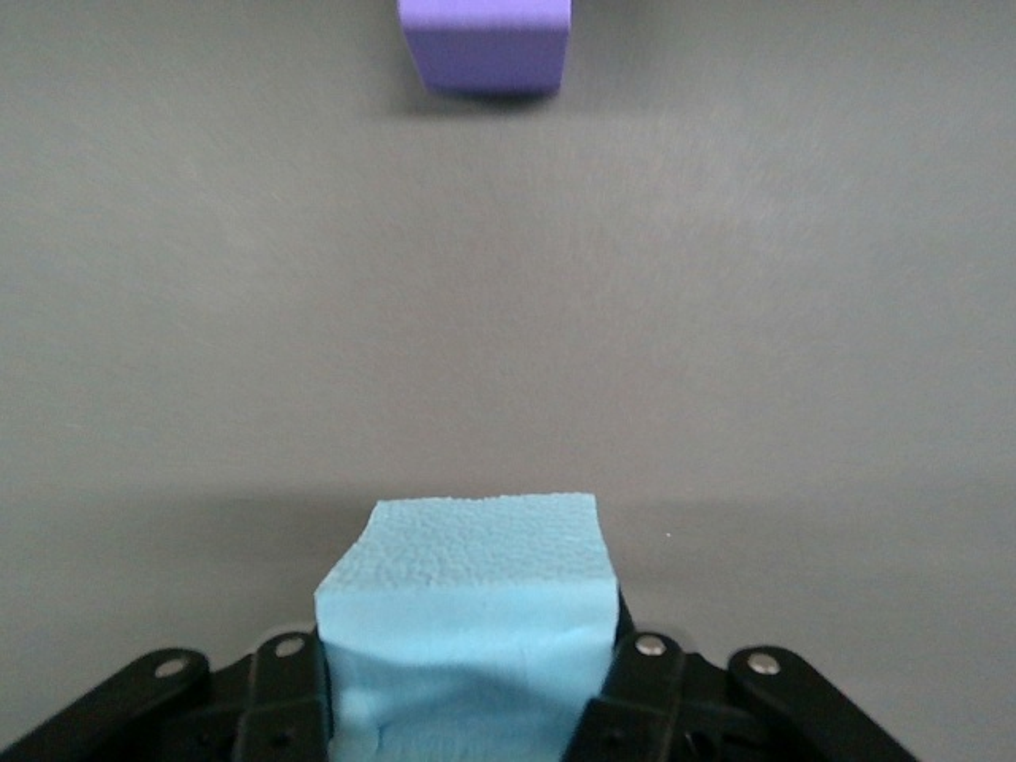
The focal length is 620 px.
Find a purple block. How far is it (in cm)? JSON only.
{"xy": [473, 46], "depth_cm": 23.6}
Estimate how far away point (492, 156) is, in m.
0.276
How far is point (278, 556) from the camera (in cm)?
29.0
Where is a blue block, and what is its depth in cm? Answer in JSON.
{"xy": [467, 615], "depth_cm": 13.0}
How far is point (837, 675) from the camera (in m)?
0.291
